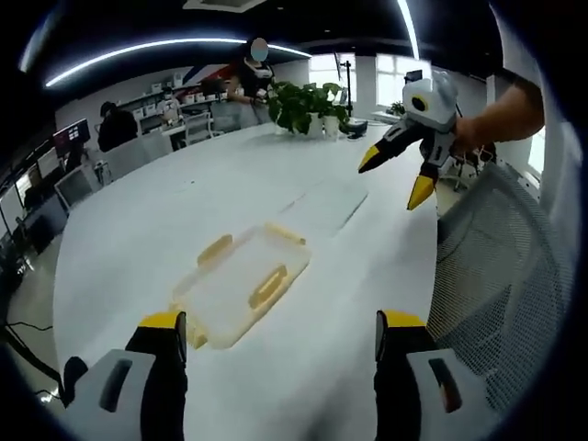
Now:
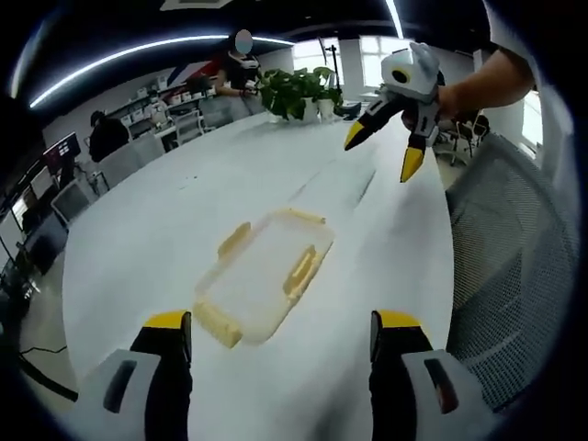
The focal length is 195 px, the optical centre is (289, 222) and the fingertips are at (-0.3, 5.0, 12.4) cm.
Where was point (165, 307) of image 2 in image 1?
[149, 306]
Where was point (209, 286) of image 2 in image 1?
[186, 289]
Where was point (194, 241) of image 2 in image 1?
[181, 244]
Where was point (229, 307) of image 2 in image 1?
[199, 312]
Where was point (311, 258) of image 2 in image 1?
[281, 277]
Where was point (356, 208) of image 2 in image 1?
[340, 230]
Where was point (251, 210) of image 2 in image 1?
[242, 220]
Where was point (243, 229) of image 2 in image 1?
[225, 240]
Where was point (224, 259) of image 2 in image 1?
[205, 265]
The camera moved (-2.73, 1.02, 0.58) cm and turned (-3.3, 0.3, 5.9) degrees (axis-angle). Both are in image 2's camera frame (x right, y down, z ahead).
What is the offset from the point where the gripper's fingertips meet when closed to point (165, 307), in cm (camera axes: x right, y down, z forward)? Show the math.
Match in image 1: (149, 306)
Lens distortion: too large to triangulate
Depth by eye ≈ 19.4 cm
Right of the camera ≈ -15.8 cm
Down from the camera ≈ 10.8 cm
Offset = (right, down, depth) - fingertips = (-15.8, 10.8, 19.4) - (-0.3, 5.0, 12.4) = (-15.5, 5.8, 7.0) cm
Is that point where the fingertips would close? no
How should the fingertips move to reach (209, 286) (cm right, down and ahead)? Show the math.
Match in image 1: (186, 289)
Lens distortion: too large to triangulate
Depth by eye ≈ 21.6 cm
Right of the camera ≈ -9.9 cm
Down from the camera ≈ 7.8 cm
Offset = (right, down, depth) - fingertips = (-9.9, 7.8, 21.6) - (-0.3, 5.0, 12.4) = (-9.6, 2.8, 9.2) cm
Is that point where the fingertips would close? no
